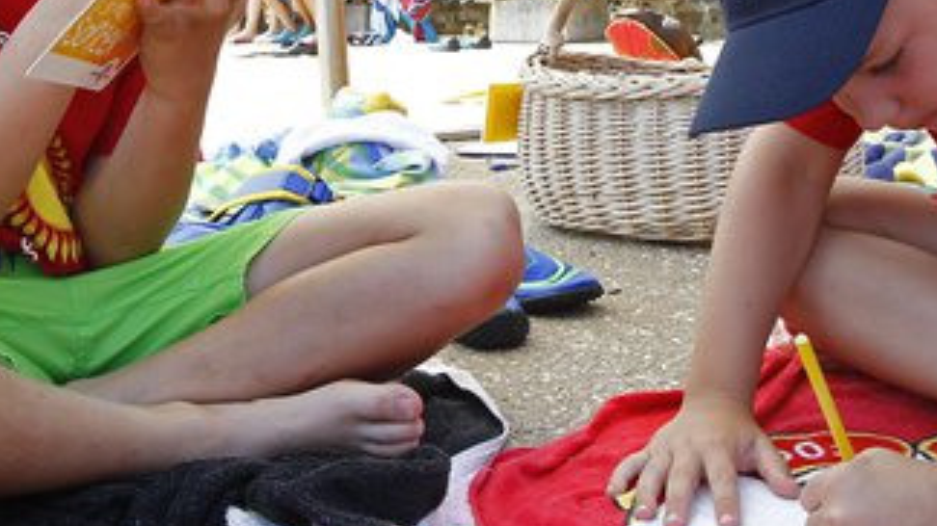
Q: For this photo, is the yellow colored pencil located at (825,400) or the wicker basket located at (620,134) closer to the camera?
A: The yellow colored pencil
